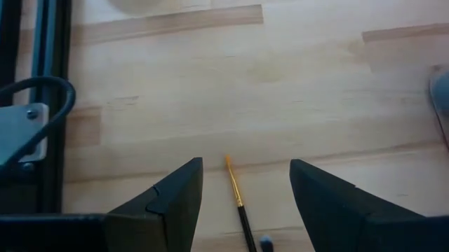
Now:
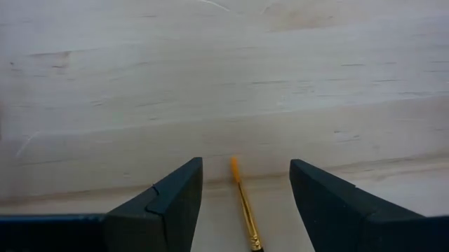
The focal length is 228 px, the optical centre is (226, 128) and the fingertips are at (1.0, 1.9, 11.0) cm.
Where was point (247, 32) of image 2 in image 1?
[237, 84]
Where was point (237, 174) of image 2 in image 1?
[229, 164]
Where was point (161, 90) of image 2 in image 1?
[186, 116]
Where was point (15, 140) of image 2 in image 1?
[108, 143]
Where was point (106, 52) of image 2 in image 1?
[157, 95]
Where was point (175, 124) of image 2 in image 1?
[193, 135]
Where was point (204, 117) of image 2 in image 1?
[210, 131]
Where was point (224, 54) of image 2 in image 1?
[223, 96]
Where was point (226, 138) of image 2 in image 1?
[222, 143]
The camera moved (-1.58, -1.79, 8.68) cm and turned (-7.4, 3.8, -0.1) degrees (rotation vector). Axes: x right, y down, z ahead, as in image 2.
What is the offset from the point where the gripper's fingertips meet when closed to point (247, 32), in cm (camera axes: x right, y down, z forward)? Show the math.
In image 1: (237, 84)
Lens distortion: small
Without the rotation = (237, 84) rotated by (7.4, -3.8, 0.1) degrees = (222, 53)
Parallax in x = 222 - 247 = -25 px
Pixels from centre = 222 - 226 = -4 px
Depth = (focal length × move right - pixels from centre × move ahead) / parallax = (228 × (-1.58) - (-4) × 8.68) / (-25) = (-360.24 - (-34.72)) / (-25) = -325.52 / (-25) = 13.0 cm
Right of the camera = (x - centre x) × depth / focal length = (247 - 226) × 13.0 / 228 = 1.2 cm
Down from the camera = (y - centre y) × depth / focal length = (32 - 128) × 13.0 / 228 = -5.5 cm
From the fingertips = (right, down, depth) - fingertips = (1.2, -5.5, 13.0) - (1.0, 1.9, 11.0) = (0.2, -7.4, 2.0) cm
If I closed now, would that point be between the fingertips? no
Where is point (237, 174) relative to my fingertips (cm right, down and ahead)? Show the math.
In image 1: (229, 164)
Lens distortion: small
Without the rotation = (229, 164) rotated by (7.4, -3.8, 0.1) degrees = (214, 134)
Parallax in y = 134 - 174 = -40 px
Pixels from centre = 134 - 128 = 6 px
Depth = (focal length × move down - pixels from centre × move ahead) / parallax = (228 × (-1.79) - 6 × 8.68) / (-40) = (-408.12 - 52.08) / (-40) = -460.2 / (-40) = 11.5 cm
Right of the camera = (x - centre x) × depth / focal length = (237 - 226) × 11.5 / 228 = 0.6 cm
Down from the camera = (y - centre y) × depth / focal length = (174 - 128) × 11.5 / 228 = 2.3 cm
From the fingertips = (right, down, depth) - fingertips = (0.6, 2.3, 11.5) - (1.0, 1.9, 11.0) = (-0.4, 0.4, 0.5) cm
If I closed now, would that point be between the fingertips? yes
